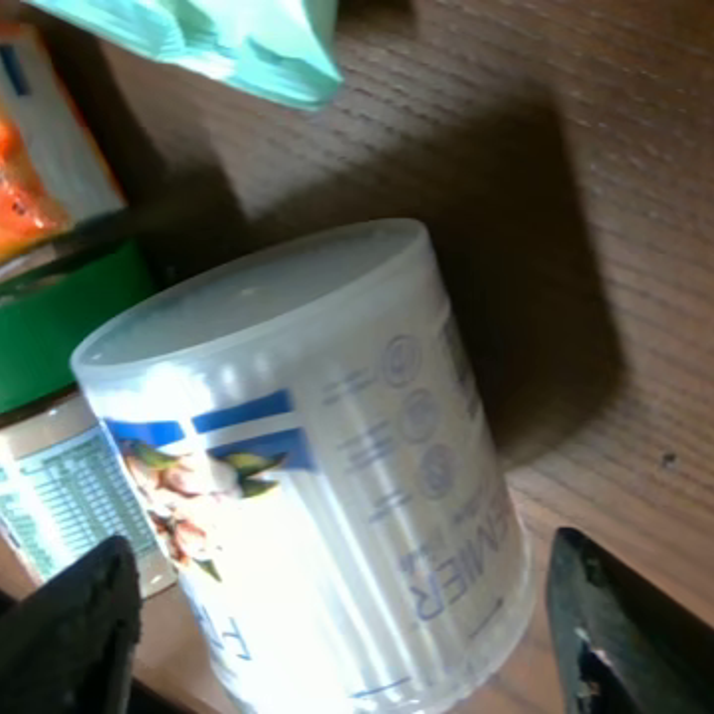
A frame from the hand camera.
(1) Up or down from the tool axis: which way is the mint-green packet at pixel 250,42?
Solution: up
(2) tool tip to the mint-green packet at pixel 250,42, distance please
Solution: 4.0 in
